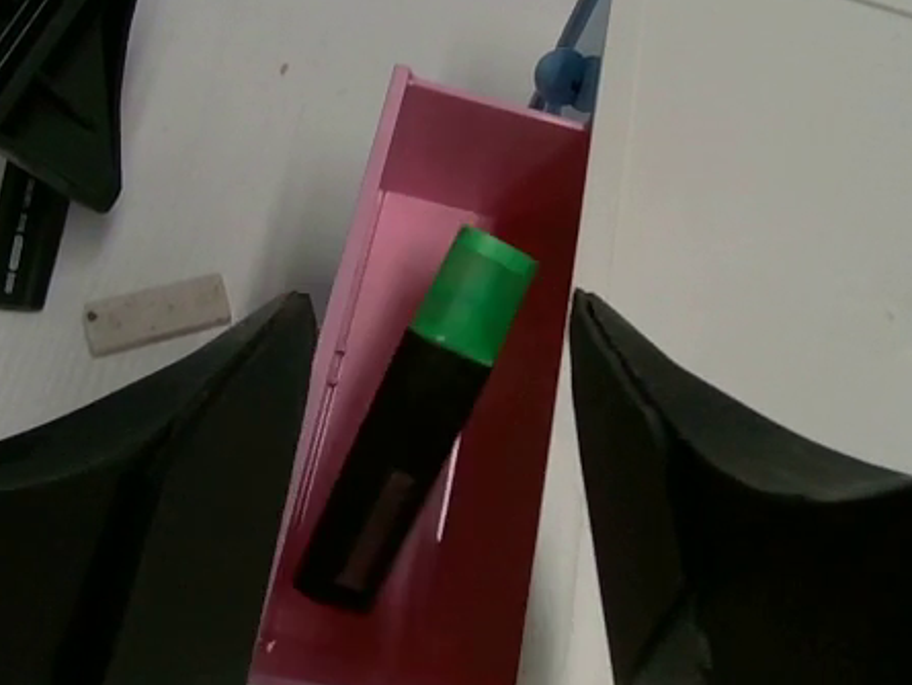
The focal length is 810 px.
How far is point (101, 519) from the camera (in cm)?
6.7
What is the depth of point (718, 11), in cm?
24.2
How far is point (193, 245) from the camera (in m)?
0.34
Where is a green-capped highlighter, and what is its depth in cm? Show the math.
Location: (421, 417)
Edge pixels: (323, 602), (503, 242)
Size in pixels = sqrt((503 - 323)^2 + (602 - 242)^2) = 402 px
True size ≈ 10.5 cm
Distance from the camera = focal length * true size / size in pixels = 810 * 10.5 / 402 = 21.2 cm
